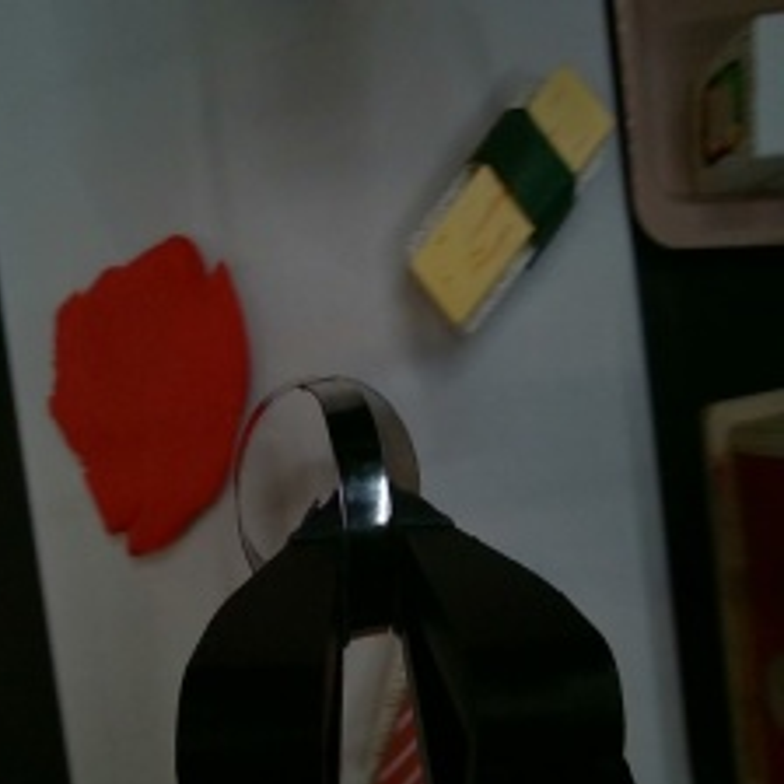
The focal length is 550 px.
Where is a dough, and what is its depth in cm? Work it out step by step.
Position in the image: (148, 386)
Edge pixels: (67, 440), (246, 354)
Apparent span = √((246 − 67)² + (440 − 354)²) = 199 px
Physical span ≈ 8.7 cm
Distance = focal length × physical span / apparent span = 550 × 8.7 / 199 = 24.0 cm
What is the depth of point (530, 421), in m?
0.236
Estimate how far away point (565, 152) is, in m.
0.200
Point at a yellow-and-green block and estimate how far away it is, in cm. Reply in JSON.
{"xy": [512, 211], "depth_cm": 20.1}
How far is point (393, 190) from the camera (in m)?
0.240
